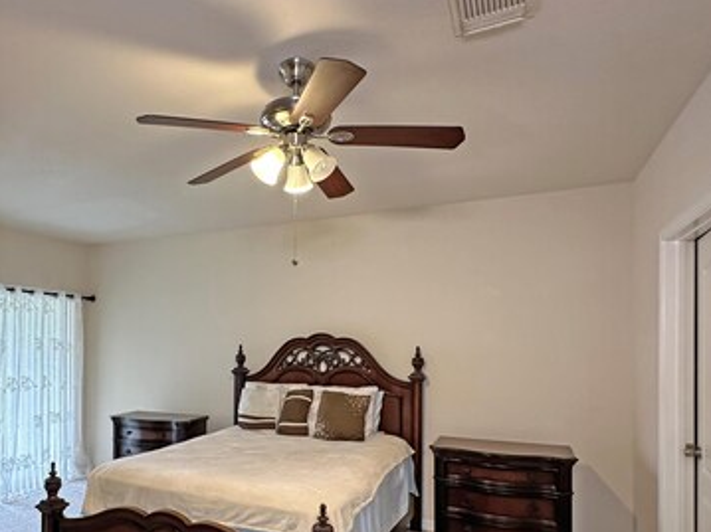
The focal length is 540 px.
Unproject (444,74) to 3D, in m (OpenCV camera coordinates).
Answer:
(0.32, -0.73, 2.38)

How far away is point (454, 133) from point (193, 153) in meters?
1.54

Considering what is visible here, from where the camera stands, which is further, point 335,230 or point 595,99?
point 335,230

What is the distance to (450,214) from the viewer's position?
14.4 feet

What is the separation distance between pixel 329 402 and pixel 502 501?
128 centimetres

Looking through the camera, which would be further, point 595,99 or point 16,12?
point 595,99

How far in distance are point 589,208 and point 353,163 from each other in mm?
1735

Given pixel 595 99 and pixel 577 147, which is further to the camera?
pixel 577 147

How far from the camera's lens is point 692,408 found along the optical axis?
3021 millimetres

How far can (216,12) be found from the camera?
184cm

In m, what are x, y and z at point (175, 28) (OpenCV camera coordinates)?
(-0.63, -0.80, 1.90)

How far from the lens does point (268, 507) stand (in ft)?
7.38

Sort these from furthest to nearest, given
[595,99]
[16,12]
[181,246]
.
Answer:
[181,246] → [595,99] → [16,12]

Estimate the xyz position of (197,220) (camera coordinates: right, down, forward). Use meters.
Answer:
(-1.37, -0.38, 4.52)

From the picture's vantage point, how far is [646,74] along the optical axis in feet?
8.33

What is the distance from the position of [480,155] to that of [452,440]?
6.24ft

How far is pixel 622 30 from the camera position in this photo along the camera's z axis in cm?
220

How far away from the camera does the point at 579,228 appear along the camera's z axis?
412cm

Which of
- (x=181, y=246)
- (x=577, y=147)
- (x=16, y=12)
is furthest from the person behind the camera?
(x=181, y=246)

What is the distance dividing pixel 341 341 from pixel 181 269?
1.78 meters

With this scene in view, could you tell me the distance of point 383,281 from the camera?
4.44 metres

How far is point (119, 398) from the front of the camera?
505 cm

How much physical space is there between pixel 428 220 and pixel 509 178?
738 millimetres
